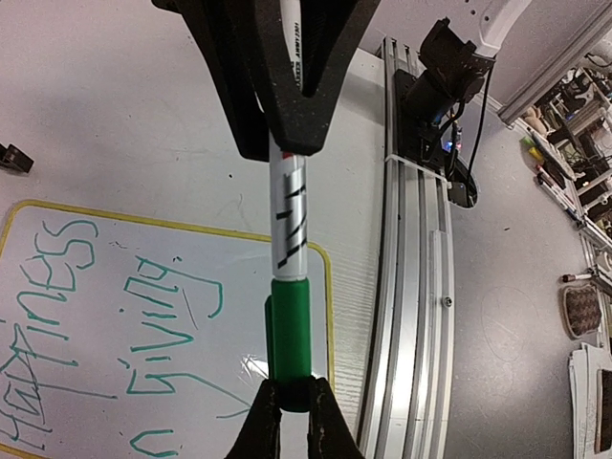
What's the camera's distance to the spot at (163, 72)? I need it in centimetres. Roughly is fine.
Roughly 34 cm.
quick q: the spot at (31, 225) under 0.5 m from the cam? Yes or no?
Yes.
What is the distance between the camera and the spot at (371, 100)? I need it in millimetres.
Roughly 441 mm.
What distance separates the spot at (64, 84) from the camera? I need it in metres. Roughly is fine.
Roughly 0.29 m.
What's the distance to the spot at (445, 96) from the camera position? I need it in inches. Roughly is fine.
Roughly 15 in.
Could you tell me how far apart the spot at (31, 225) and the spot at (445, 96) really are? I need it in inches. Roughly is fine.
Roughly 19 in.
